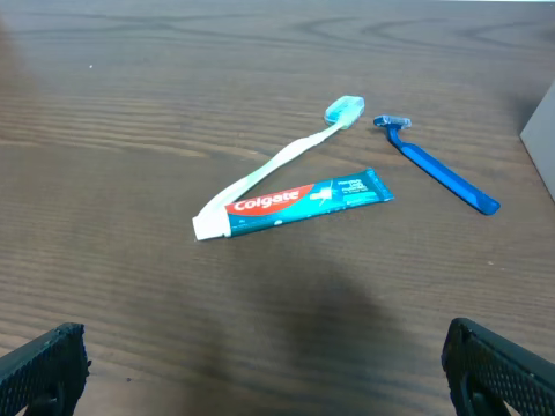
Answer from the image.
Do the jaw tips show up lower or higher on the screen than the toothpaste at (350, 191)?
Lower
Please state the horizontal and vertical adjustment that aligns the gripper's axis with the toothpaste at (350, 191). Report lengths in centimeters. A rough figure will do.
Right 7 centimetres and down 4 centimetres
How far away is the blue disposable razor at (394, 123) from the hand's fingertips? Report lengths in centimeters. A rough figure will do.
~28 centimetres
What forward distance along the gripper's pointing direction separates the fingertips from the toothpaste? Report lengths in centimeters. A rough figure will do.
~18 centimetres
